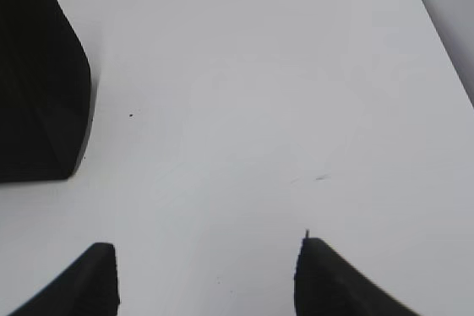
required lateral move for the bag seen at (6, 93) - left
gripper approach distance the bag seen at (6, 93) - 239 mm
